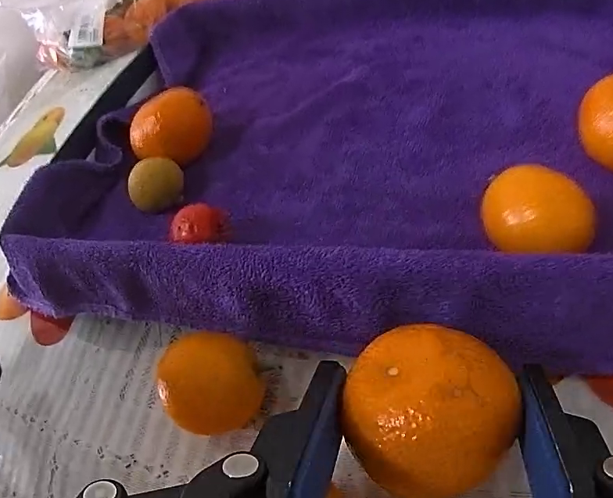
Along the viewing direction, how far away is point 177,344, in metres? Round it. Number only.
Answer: 0.14
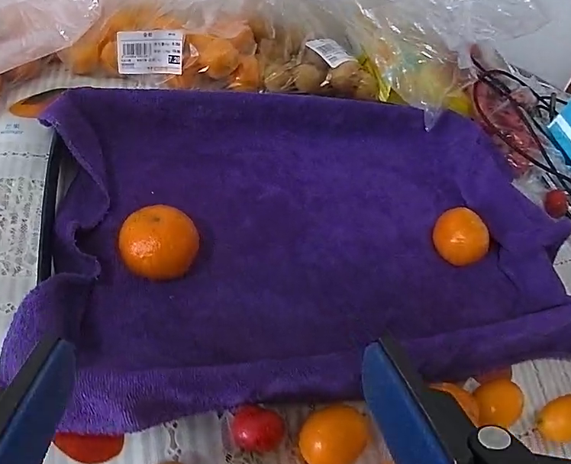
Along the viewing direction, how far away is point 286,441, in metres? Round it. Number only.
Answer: 0.22
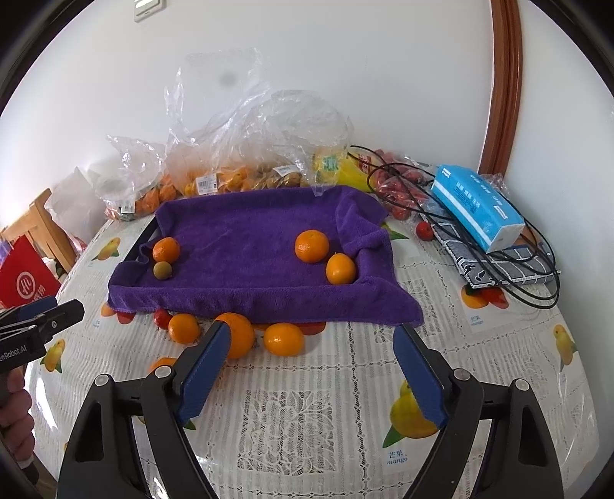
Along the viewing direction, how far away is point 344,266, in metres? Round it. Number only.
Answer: 0.25
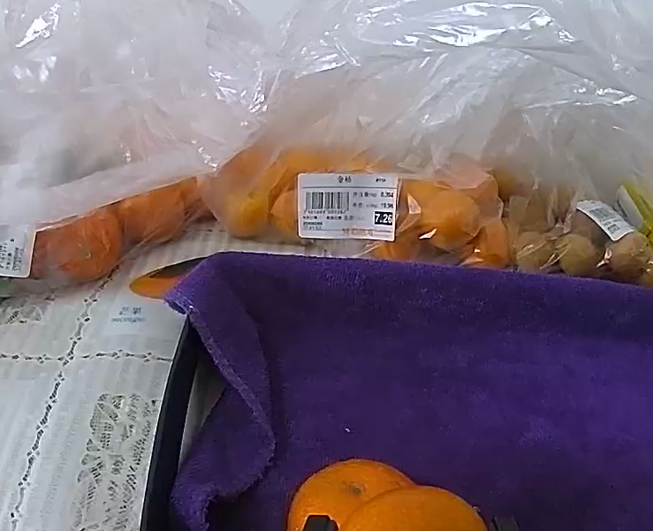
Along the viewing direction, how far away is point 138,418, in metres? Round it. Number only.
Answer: 0.20
